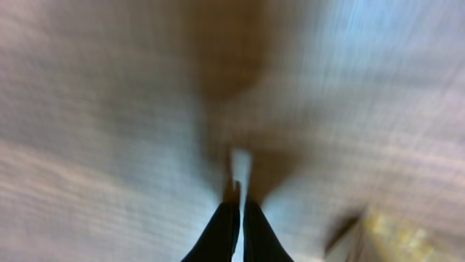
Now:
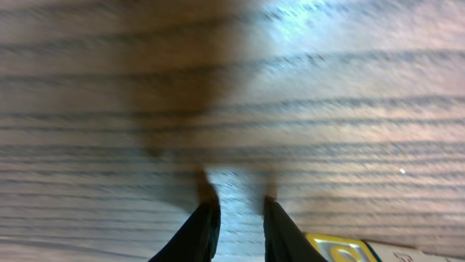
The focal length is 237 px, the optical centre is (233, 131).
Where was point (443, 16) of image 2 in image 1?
out of view
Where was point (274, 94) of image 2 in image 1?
[425, 66]
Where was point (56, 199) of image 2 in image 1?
[150, 143]
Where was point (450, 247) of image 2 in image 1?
out of view
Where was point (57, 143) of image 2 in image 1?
[169, 83]
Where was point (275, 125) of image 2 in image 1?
[411, 104]
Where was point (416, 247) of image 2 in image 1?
out of view
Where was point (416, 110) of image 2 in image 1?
out of view
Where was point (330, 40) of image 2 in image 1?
out of view
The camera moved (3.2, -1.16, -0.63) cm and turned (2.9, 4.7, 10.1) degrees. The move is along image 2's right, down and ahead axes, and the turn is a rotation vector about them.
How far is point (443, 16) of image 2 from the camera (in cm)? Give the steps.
Same point in image 1: out of view, so can't triangulate
Depth by eye ≈ 7.3 cm
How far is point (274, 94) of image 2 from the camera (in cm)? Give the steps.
Same point in image 1: (425, 66)
Lens distortion: small
Corrected for the turn = (425, 66) rotated by (-2.9, -4.7, -10.1) degrees = (380, 53)
Disparity in x = 380 − 274 = 106 px
Pixels from centre = 380 − 233 = 147 px
Depth = (focal length × move right − pixels from centre × move ahead) ÷ disparity = (237 × 3.2 − 147 × (-0.63)) ÷ 106 = (758.4 − (-92.61)) ÷ 106 = 851.01 ÷ 106 = 8.0 cm
